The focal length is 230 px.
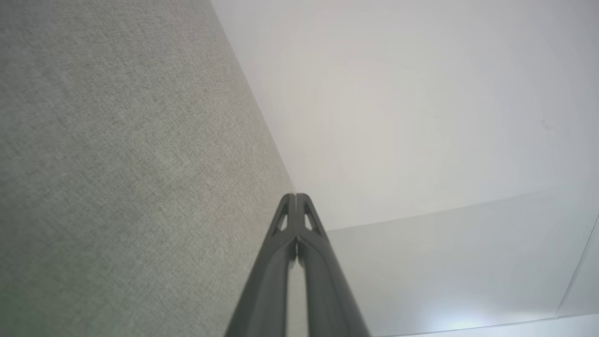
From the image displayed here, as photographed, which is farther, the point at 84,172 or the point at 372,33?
the point at 372,33

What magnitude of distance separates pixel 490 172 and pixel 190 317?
0.74 meters

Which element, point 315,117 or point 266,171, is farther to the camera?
point 315,117

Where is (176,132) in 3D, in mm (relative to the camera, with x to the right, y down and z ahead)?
(-106, -24, 198)

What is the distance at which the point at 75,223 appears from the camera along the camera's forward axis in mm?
119

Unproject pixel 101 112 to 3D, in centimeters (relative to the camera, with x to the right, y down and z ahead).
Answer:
(-12.8, -3.1, 14.4)

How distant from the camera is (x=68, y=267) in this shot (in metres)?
0.11

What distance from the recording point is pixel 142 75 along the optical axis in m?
0.18

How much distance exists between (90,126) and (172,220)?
0.08m

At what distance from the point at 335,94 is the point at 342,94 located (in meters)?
0.02

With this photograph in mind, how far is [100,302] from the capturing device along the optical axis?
121 millimetres

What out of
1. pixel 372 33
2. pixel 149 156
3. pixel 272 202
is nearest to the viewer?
pixel 149 156

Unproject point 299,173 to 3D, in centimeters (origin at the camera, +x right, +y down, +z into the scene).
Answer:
(0.2, 4.3, 75.0)

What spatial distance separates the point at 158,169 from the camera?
17.4 centimetres

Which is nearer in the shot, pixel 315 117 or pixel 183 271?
pixel 183 271

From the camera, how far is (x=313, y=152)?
2.247 ft

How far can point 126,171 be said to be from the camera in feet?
0.49

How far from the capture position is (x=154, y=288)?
150 mm

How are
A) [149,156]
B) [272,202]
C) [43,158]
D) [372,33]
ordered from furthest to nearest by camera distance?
[372,33], [272,202], [149,156], [43,158]

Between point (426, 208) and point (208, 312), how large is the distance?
0.74 m

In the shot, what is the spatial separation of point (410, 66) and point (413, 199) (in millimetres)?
418

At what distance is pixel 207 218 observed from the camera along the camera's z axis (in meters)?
0.20

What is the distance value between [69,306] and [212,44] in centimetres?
31.4
